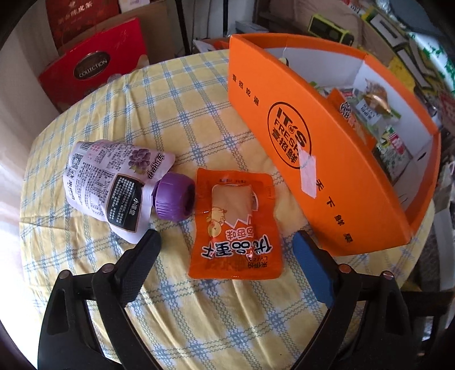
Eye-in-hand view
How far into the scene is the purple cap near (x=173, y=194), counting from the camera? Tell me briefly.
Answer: The depth at the purple cap near (x=173, y=194) is 4.0 inches.
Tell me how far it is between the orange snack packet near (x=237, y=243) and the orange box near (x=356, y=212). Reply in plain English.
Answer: Straight-line distance, the orange snack packet near (x=237, y=243) to the orange box near (x=356, y=212): 2.8 inches.
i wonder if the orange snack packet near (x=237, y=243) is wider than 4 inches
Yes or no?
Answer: no
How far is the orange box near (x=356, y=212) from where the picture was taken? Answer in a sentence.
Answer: The estimated depth of the orange box near (x=356, y=212) from the camera is 2.6 inches.
